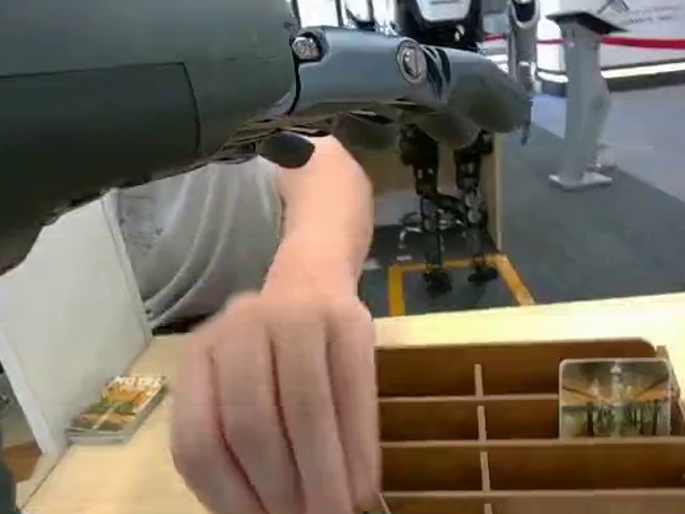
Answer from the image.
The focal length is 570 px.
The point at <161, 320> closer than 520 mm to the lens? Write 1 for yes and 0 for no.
0
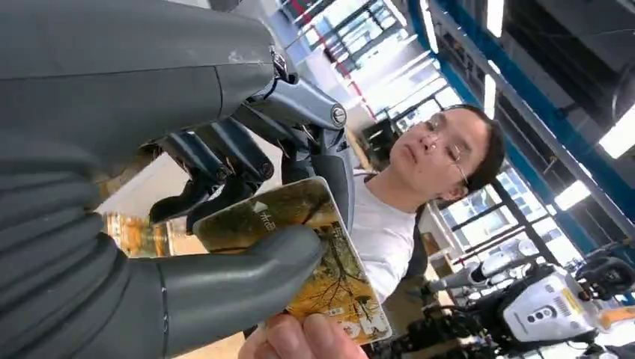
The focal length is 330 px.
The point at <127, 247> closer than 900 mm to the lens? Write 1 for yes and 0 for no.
1
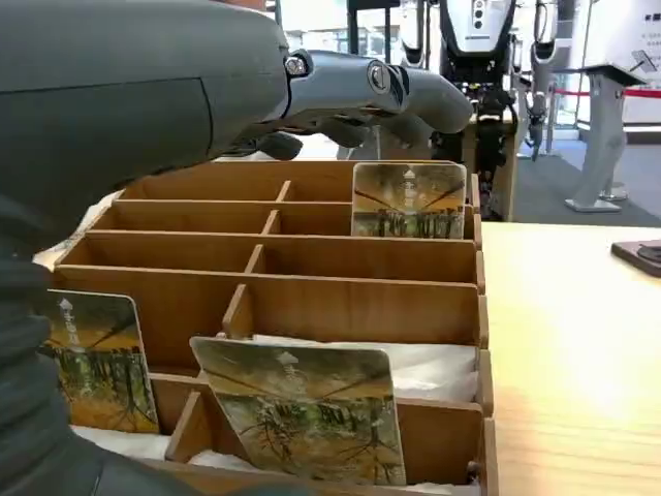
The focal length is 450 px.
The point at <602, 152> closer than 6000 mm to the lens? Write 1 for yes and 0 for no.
1
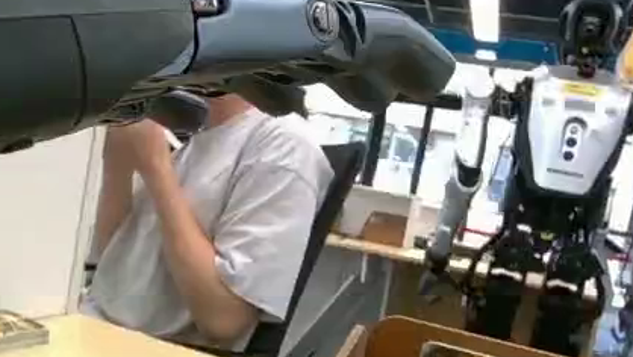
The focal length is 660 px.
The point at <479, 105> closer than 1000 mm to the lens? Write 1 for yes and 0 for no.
0
